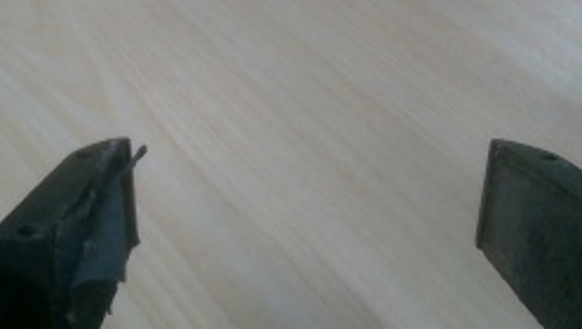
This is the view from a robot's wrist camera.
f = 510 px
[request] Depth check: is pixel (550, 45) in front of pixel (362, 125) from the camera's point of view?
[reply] no
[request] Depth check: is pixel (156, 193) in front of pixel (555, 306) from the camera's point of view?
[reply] no
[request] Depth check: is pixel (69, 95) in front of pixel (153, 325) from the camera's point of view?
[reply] no
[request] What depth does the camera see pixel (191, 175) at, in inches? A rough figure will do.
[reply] roughly 6 inches
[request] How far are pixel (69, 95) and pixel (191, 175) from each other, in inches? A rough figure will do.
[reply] roughly 2 inches
